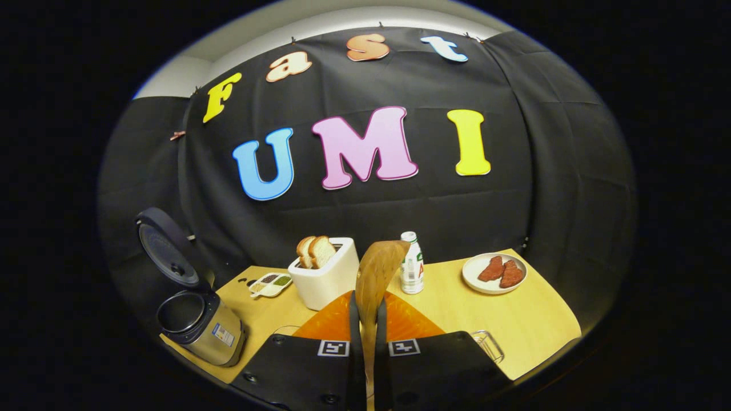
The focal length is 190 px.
Question: What's the front-to-back distance from pixel (434, 294) to pixel (312, 190), relative to the camera in metres? Leave out the unit.
Answer: 0.251

Question: Length of the straight line joining pixel (246, 274) and pixel (434, 294) in metres? Leave out the unit.
Answer: 0.752

Question: Would you say pixel (312, 259) sits under 0.17 m away from the camera? Answer yes or no.
Answer: no

Question: Find the distance between pixel (244, 141) and the camera. (in metres) Leave out the unit.
Answer: 0.647

Question: So how far away from us is pixel (329, 125) in this picture in metres? Leave out the unit.
Answer: 0.620

Question: Between pixel (312, 190) and pixel (329, 125), what's the distance in metres? Leave out the unit.
Answer: 0.293

Question: What's the range from the camera to pixel (246, 274) in metres? Leave out the unit.
Answer: 0.639

